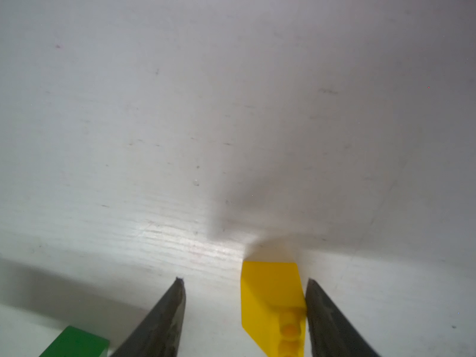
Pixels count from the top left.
For the glossy yellow block located at (x=283, y=321), what's the left/right correction for the gripper, in centimeters?
=> right: 1.7 cm
